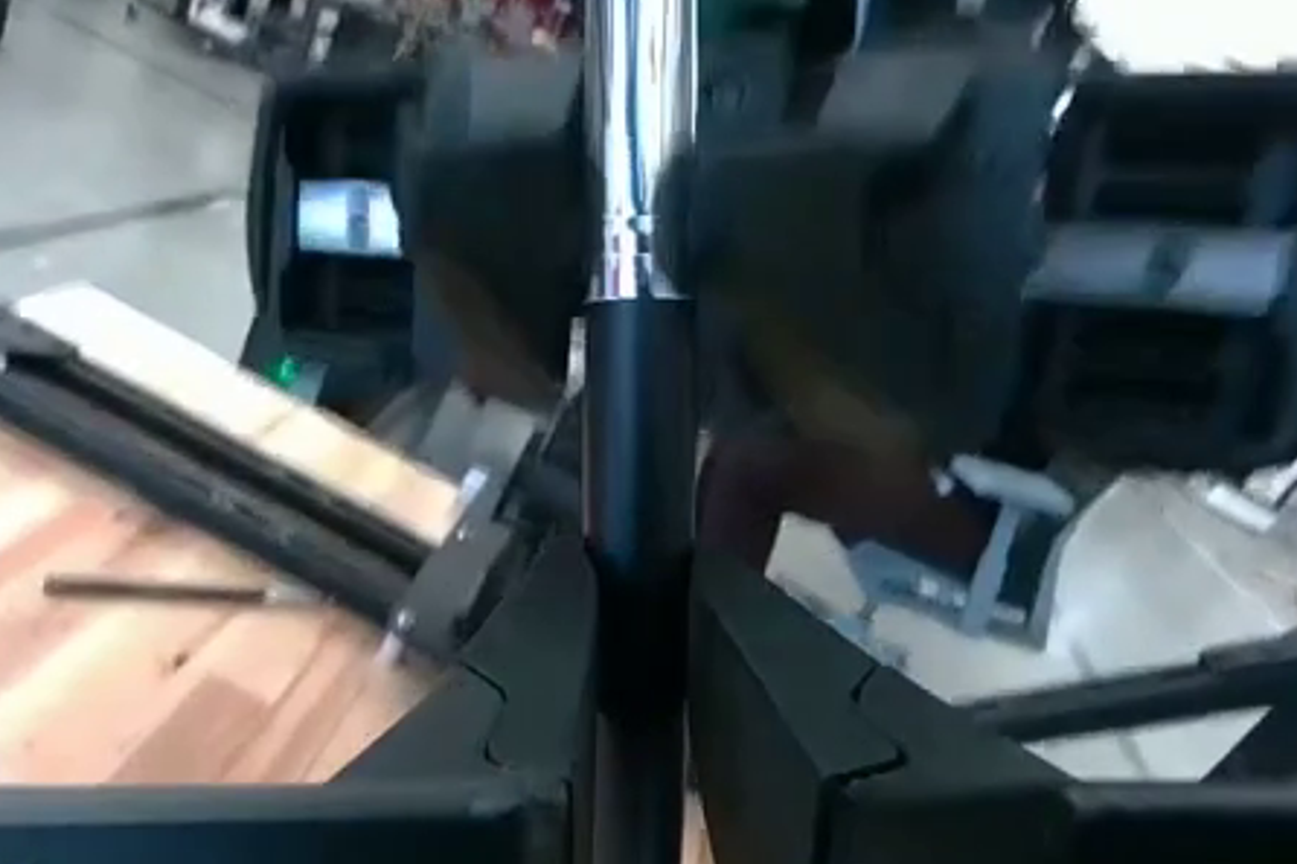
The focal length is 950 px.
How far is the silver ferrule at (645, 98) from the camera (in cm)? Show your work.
True size ≈ 1.0 cm
Edge pixels: (588, 98), (693, 98)
Size in pixels = 693 - 588 = 105 px
Distance from the camera = focal length * true size / size in pixels = 950 * 1.0 / 105 = 9.0 cm
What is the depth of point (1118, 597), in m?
3.327
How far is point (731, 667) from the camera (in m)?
0.081
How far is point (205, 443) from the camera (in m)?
0.562
